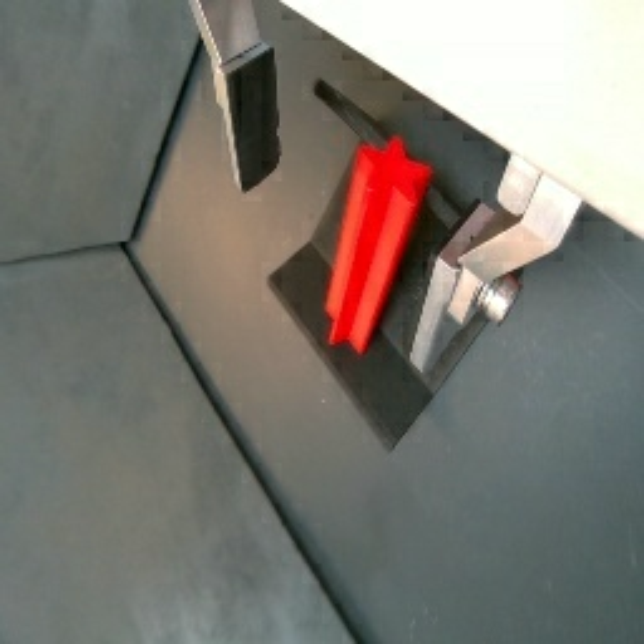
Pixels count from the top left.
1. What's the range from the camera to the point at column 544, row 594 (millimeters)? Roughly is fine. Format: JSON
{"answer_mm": 231}
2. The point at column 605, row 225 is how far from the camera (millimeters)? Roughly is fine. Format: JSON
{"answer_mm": 203}
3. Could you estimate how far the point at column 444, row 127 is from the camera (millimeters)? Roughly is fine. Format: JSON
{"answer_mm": 241}
